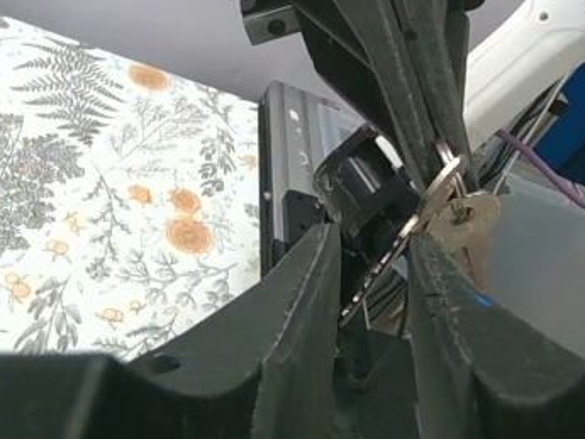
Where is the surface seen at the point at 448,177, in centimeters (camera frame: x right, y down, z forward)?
(3.6, -1.0, 15.0)

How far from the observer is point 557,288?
764 mm

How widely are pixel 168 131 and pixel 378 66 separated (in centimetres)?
52.8

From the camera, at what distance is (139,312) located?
50.4 centimetres

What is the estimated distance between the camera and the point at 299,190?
0.670 metres

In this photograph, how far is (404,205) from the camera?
1.624 feet

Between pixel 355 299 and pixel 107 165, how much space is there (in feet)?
0.794

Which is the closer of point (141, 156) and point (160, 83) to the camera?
point (141, 156)

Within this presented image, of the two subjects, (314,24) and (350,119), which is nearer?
(314,24)

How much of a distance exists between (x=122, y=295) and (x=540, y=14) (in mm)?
369

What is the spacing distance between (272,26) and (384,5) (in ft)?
0.220

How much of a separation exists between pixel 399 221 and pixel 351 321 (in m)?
0.119

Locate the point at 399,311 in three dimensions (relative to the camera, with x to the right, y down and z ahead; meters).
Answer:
(0.100, 0.084, 0.619)

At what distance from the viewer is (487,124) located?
1.604 feet

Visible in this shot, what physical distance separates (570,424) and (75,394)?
0.025 meters

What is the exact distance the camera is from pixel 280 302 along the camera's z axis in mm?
99

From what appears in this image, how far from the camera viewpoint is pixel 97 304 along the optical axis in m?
0.495

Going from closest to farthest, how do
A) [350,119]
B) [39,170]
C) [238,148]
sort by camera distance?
[39,170], [238,148], [350,119]

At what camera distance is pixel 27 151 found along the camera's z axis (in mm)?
568

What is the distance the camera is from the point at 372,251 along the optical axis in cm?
52.3

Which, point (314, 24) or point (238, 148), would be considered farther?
point (238, 148)

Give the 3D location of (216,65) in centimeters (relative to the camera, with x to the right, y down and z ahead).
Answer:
(-8.6, -17.6, 76.2)

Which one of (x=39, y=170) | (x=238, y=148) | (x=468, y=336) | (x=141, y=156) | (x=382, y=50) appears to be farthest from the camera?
(x=238, y=148)
